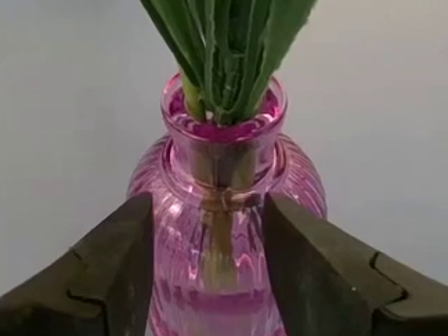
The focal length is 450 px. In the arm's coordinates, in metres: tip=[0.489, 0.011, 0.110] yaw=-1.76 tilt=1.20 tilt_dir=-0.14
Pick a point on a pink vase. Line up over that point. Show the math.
Pink vase: pixel (220, 238)
Spot straight below the gripper: (210, 212)
Offset right in the picture ≈ 0.002 m
Offset up in the picture ≈ -0.002 m
Picture right, in the arm's axes = (cos(yaw), sin(yaw)) = (cos(-1.76), sin(-1.76)) = (-0.188, -0.982)
Picture up, in the arm's axes = (-sin(yaw), cos(yaw)) = (0.982, -0.188)
Move = offset right × picture right + offset up × picture up = 0.002 × (-0.188, -0.982) + (-0.002) × (0.982, -0.188) = (-0.002, -0.002) m
New position = tip + move = (0.489, 0.011) + (-0.002, -0.002) = (0.487, 0.009) m
Distance to move = √((-0.002)² + (-0.002)²) = 0.003 m
Lined up before moving (within 0.02 m)? 0.003 < 0.02, so yes
